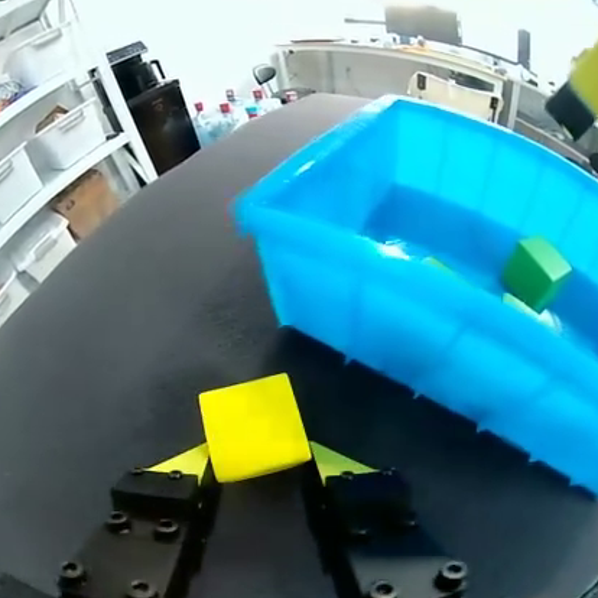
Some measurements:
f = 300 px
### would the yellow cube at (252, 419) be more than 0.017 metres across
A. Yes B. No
A

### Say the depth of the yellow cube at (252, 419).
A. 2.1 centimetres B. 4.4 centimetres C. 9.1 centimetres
C

